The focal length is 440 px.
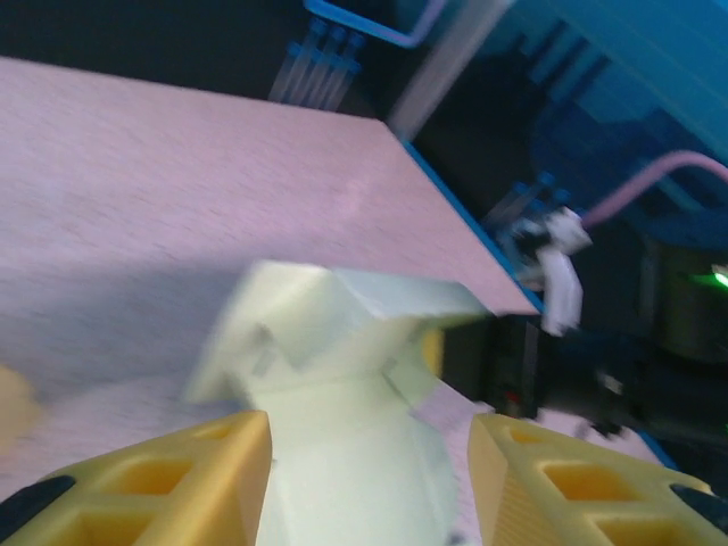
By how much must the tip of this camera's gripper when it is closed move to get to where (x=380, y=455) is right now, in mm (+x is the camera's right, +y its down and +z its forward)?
(10, 95, 219)

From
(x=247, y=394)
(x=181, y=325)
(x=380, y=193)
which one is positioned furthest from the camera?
(x=380, y=193)

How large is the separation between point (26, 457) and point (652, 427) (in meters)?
0.346

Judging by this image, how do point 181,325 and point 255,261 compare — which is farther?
point 255,261

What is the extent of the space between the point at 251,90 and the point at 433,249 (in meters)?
0.341

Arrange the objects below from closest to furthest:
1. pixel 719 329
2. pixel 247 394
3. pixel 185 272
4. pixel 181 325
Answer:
1. pixel 719 329
2. pixel 247 394
3. pixel 181 325
4. pixel 185 272

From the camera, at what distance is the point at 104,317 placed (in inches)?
12.59

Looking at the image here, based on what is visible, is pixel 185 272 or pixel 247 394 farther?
pixel 185 272

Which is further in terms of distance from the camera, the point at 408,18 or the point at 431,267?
the point at 408,18

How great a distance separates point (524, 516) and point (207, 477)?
0.046 meters

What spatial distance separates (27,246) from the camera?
32.4 cm

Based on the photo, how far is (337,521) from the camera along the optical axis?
25.7 cm

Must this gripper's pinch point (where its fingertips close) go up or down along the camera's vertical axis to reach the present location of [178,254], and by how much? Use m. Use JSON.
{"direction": "up", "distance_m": 0.050}

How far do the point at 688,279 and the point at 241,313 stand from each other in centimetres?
20.7

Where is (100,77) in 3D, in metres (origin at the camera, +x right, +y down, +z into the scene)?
(-0.293, -0.217, 0.488)

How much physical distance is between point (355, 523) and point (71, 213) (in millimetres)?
323

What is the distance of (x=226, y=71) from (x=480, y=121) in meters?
0.417

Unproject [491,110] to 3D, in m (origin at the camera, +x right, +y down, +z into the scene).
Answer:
(0.214, -0.270, 0.737)

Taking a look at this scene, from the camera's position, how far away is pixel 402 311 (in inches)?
9.11

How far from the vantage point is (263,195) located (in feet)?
1.660

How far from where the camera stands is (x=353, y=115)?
2.549 ft

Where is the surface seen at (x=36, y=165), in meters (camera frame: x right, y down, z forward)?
(-0.278, -0.091, 0.372)

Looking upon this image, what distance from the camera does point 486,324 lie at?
29.2cm

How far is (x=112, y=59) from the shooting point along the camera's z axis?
48.7 centimetres

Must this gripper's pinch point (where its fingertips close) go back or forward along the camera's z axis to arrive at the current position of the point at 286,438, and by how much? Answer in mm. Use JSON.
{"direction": "forward", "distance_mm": 167}

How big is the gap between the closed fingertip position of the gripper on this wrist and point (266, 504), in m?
0.171

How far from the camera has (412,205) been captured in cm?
67.8
